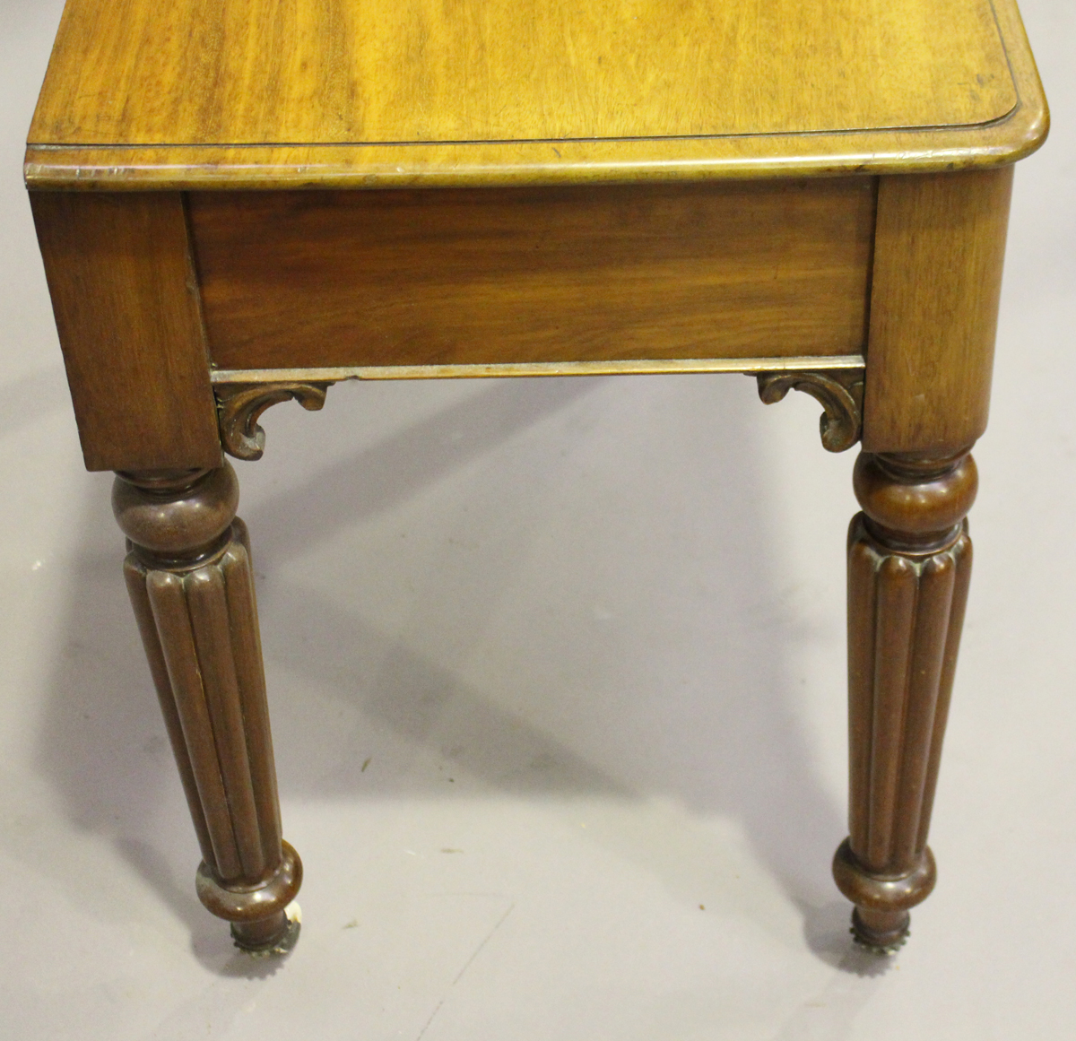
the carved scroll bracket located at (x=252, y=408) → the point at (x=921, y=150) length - 48 centimeters.
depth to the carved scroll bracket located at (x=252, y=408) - 169 centimeters.
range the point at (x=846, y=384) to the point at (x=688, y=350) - 11 centimeters.
